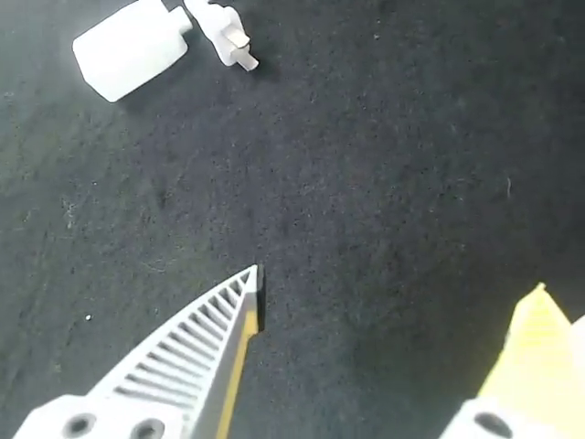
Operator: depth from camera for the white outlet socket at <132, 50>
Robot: 8.1 inches
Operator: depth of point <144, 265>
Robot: 7.8 inches
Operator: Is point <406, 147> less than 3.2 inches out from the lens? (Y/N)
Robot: N
